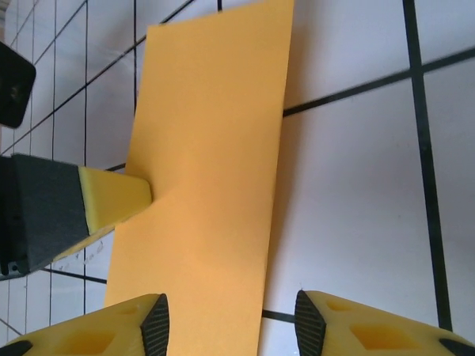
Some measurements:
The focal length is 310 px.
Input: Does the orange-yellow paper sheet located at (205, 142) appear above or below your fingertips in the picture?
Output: above
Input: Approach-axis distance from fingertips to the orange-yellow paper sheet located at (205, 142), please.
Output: approximately 4.0 inches
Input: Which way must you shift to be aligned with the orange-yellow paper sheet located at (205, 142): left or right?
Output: left
